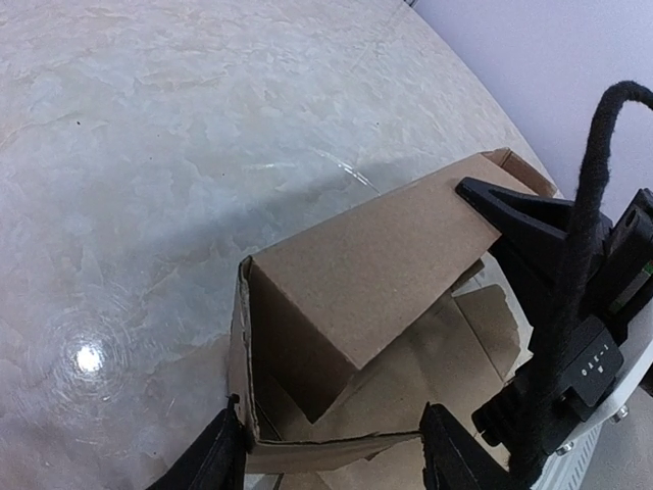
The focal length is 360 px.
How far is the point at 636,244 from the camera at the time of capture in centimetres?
10.1

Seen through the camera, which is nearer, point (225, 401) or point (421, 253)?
point (421, 253)

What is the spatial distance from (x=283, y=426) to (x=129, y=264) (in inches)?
4.52

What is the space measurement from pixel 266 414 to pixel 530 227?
0.150 meters

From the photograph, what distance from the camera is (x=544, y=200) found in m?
0.159

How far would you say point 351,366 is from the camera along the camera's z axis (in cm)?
9.4

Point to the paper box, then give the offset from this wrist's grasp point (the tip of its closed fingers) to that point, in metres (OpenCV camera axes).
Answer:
(356, 275), offset (0.008, -0.041, 0.019)

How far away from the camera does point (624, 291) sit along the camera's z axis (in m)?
0.105

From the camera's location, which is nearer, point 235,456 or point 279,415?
point 235,456

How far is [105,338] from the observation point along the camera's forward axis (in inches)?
5.81

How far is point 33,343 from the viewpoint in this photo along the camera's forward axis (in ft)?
0.414

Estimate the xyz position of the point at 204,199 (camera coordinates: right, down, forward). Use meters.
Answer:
(-0.075, -0.028, 0.211)

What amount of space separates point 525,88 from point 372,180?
563 mm

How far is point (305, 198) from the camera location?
0.251 meters

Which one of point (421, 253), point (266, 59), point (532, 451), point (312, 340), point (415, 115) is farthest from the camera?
point (415, 115)

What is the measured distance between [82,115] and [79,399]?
0.175 meters

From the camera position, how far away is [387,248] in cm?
12.6

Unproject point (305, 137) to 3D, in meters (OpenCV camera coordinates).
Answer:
(-0.018, -0.087, 0.282)
